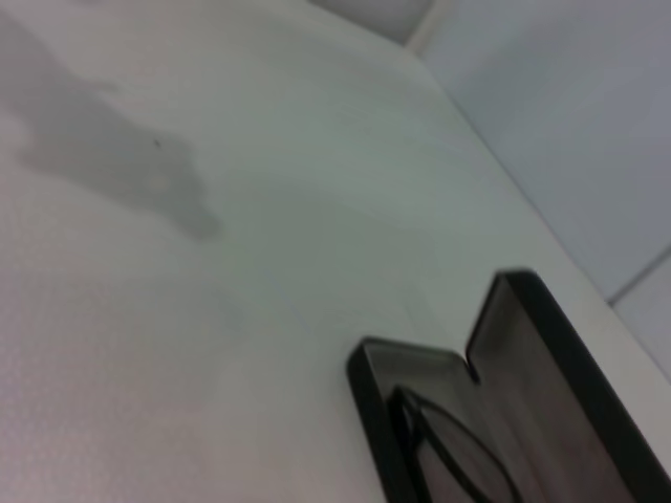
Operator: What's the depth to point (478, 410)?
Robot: 30.3 cm.
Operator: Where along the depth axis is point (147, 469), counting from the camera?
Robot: 21.2 cm.
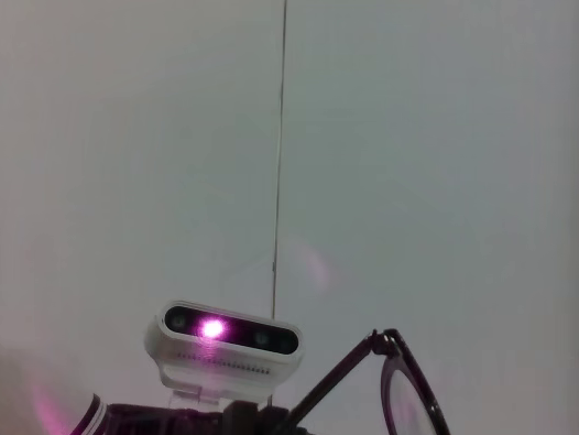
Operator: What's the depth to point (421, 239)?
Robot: 78.0 cm.
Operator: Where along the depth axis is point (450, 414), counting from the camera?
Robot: 77.3 cm.
